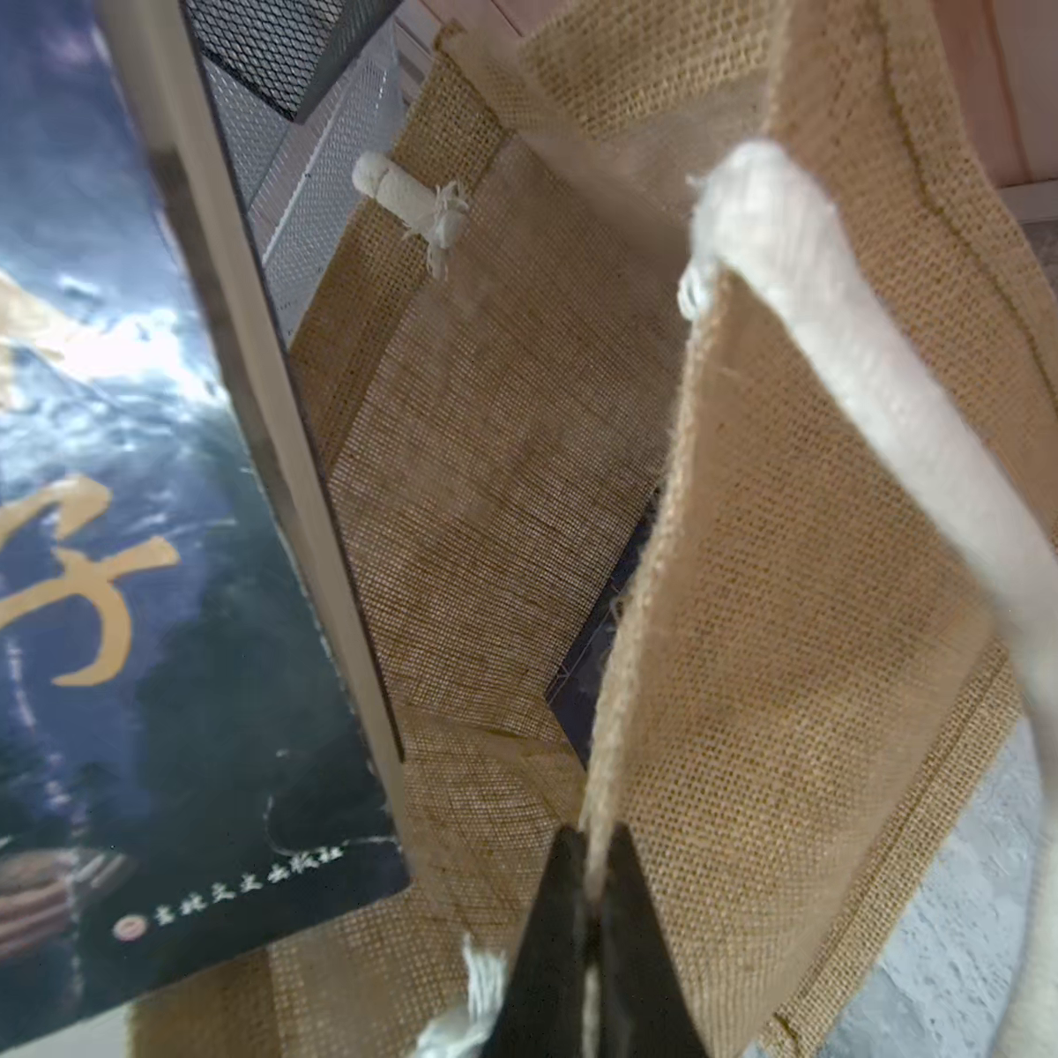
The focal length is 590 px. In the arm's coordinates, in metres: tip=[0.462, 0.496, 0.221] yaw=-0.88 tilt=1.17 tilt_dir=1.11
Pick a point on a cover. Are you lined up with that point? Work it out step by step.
Cover: at (85, 799)
Spot straight below the gripper: (977, 883)
Gap right in the image ≈ -0.058 m
Gap up in the image ≈ 0.008 m
Image right, in the arm's axes = (cos(yaw), sin(yaw)) = (cos(-0.88), sin(-0.88)) = (0.637, -0.771)
Image up, in the arm's axes = (-sin(yaw), cos(yaw)) = (0.771, 0.637)
Move = gap right * image right + gap up * image up = -0.058 * (0.637, -0.771) + 0.008 * (0.771, 0.637) = (-0.031, 0.050) m
Target = tip + move = (0.462, 0.496) + (-0.031, 0.050) = (0.431, 0.546) m
Length of the move = sqrt((-0.031)^2 + 0.050^2) = 0.059 m
Lined up (within 0.02 m)? 0.059 >= 0.02, so no
